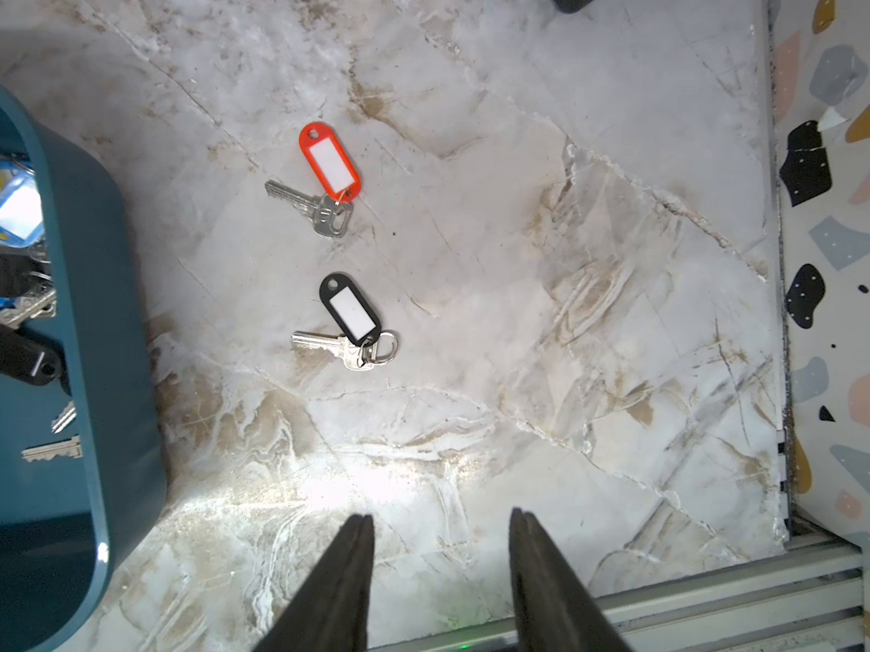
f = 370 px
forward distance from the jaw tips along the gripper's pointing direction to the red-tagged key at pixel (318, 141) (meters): 0.18
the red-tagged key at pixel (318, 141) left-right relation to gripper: left
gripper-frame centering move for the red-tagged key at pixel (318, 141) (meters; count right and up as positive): -0.08, 0.08
